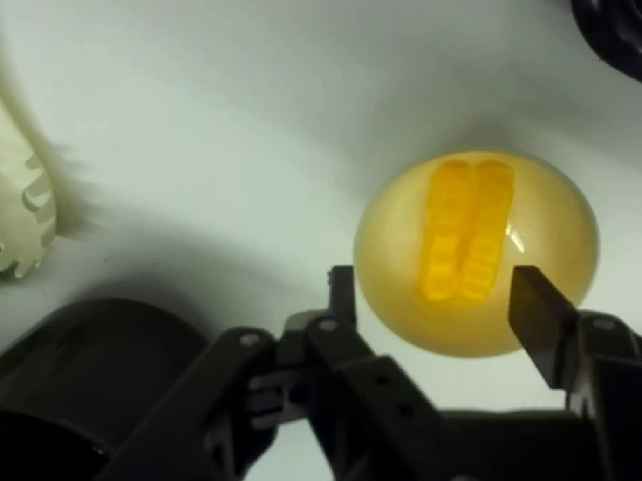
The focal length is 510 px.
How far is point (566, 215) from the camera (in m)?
0.173
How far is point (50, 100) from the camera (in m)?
0.209
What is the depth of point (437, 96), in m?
0.190
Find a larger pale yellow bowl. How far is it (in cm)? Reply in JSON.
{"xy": [456, 328], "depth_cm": 19.4}
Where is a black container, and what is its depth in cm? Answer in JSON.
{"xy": [70, 405], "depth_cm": 17.5}
